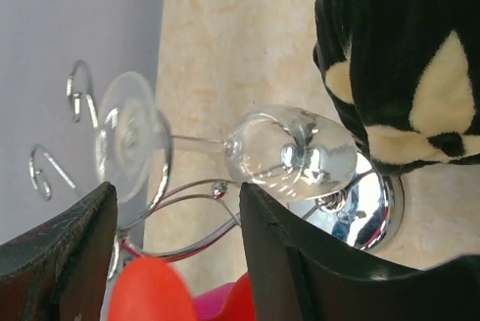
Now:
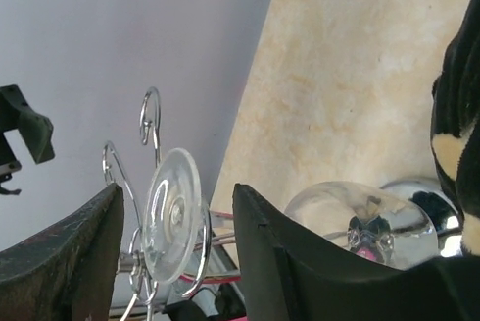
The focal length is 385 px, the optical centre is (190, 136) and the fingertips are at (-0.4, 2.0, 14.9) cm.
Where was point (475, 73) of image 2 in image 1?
[340, 1]
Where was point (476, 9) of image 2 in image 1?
out of view
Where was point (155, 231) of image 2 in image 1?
[105, 160]
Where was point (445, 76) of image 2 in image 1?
[320, 20]
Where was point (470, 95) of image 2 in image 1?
[342, 19]
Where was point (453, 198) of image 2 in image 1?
[354, 124]
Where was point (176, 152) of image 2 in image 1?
[125, 77]
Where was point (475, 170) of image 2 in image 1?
[361, 74]
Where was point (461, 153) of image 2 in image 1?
[349, 69]
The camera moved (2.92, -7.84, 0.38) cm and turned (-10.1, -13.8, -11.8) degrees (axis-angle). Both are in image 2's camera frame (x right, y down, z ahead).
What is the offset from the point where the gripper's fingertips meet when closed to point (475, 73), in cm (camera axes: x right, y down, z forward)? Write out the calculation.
Match in image 1: (340, 1)
Lens distortion: small
Without the rotation = (340, 1) rotated by (10.1, 13.8, 11.8) degrees = (520, -56)
Disparity in y = -56 - 73 = -129 px
Pixels from centre = -56 - 136 = -192 px
Depth = (focal length × move down - pixels from centre × move ahead) / disparity = (385 × (-7.84) - (-192) × 0.38) / (-129) = (-3018.4 - (-72.96)) / (-129) = -2945.44 / (-129) = 22.8 cm
Right of the camera ≈ 17.1 cm
Down from the camera ≈ -3.8 cm
Offset = (right, down, depth) - fingertips = (17.1, -3.8, 22.8) - (-0.4, 2.0, 14.9) = (17.5, -5.8, 7.9) cm
Between the fingers? no
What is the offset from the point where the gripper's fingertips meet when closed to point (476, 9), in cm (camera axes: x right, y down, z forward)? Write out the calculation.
Match in image 1: out of view, so can't triangulate
Depth by eye ≈ 24.2 cm
Right of the camera ≈ 18.3 cm
Down from the camera ≈ -8.1 cm
Offset = (right, down, depth) - fingertips = (18.3, -8.1, 24.2) - (-0.4, 2.0, 14.9) = (18.7, -10.1, 9.3) cm
Between the fingers? no
